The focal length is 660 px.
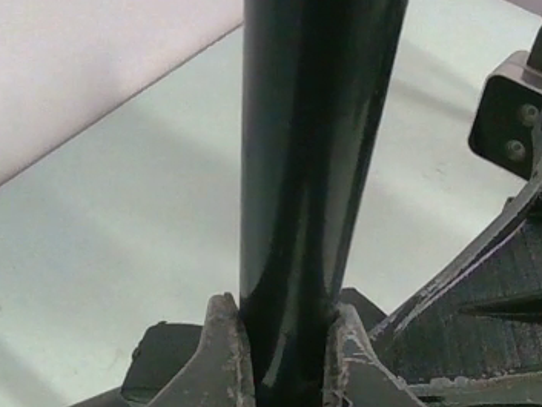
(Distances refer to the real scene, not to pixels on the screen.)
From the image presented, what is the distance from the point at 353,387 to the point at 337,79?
0.045 m

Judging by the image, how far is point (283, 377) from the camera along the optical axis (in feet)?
0.321

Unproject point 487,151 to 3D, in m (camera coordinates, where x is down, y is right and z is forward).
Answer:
(-0.021, 0.088, 0.264)

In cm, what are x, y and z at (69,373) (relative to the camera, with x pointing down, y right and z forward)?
(10.9, -12.7, 42.1)

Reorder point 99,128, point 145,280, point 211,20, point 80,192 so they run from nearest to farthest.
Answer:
1. point 145,280
2. point 80,192
3. point 99,128
4. point 211,20

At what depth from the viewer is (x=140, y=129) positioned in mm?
564

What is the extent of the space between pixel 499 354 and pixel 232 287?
12.97 inches

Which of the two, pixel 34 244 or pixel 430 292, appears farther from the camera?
pixel 34 244

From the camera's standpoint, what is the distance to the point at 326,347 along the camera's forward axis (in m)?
0.110

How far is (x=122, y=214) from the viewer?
0.507 metres

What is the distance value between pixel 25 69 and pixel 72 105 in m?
0.060

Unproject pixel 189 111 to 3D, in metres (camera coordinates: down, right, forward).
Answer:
(-0.079, -0.070, 0.582)

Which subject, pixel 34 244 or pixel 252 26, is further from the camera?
pixel 34 244

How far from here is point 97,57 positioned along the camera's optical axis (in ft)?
1.769

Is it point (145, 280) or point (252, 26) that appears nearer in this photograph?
point (252, 26)

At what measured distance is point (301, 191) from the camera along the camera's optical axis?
8.3cm

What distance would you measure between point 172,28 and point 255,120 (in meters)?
0.539

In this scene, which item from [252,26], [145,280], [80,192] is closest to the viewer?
[252,26]

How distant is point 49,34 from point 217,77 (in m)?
0.165

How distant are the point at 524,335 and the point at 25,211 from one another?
1.399 ft

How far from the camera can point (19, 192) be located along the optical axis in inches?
20.22

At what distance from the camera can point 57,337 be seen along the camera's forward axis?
437 mm

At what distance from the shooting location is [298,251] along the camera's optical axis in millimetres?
91
